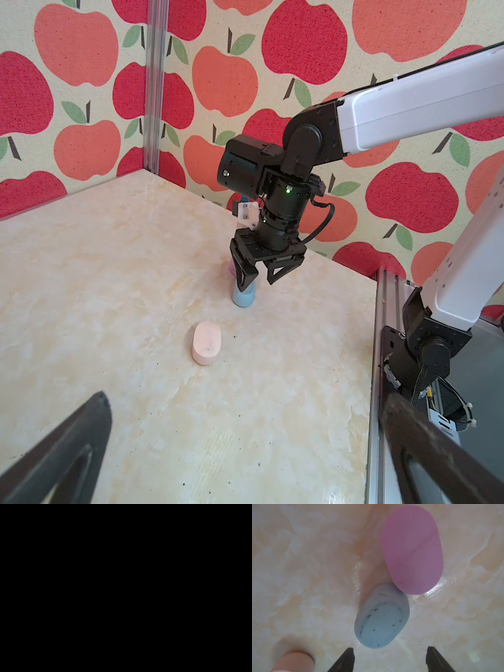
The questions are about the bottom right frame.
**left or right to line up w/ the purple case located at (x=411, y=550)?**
Right

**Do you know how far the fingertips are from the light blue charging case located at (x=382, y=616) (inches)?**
1.1in

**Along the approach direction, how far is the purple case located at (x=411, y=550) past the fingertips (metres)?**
0.024m

